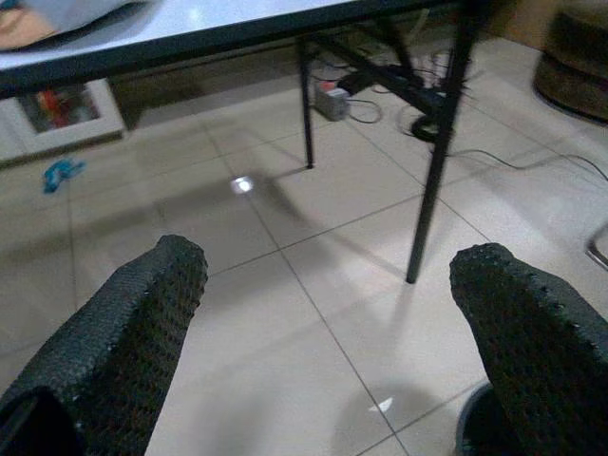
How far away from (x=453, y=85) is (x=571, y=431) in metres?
0.661

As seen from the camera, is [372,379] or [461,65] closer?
[461,65]

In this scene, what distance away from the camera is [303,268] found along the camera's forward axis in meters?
1.046

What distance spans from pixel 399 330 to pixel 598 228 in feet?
2.183

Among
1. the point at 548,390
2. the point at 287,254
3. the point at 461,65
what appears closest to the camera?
the point at 548,390

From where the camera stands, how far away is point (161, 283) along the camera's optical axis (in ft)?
0.250

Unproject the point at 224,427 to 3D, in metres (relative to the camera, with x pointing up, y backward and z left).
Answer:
(-0.410, -0.781, 0.159)

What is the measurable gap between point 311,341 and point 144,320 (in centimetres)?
86.8

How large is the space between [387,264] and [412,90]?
47.9cm

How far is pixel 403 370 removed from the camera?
0.836 m

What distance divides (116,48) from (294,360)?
28.14 inches

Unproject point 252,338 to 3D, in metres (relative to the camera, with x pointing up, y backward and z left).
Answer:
(-0.268, -0.910, 0.119)

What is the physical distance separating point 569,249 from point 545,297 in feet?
3.839

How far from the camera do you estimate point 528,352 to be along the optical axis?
73mm

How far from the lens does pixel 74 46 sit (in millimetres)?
355

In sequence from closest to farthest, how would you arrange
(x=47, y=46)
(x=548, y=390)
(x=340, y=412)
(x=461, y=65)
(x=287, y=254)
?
(x=548, y=390)
(x=47, y=46)
(x=461, y=65)
(x=340, y=412)
(x=287, y=254)

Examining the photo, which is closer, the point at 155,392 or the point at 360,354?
the point at 155,392

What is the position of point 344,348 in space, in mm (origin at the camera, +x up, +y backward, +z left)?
(-281, -882, -96)

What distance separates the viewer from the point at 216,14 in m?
0.404

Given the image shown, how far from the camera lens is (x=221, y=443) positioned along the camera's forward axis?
2.495 feet

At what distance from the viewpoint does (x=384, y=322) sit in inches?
36.14

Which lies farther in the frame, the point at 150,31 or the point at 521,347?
the point at 150,31

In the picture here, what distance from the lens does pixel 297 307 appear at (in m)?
0.962
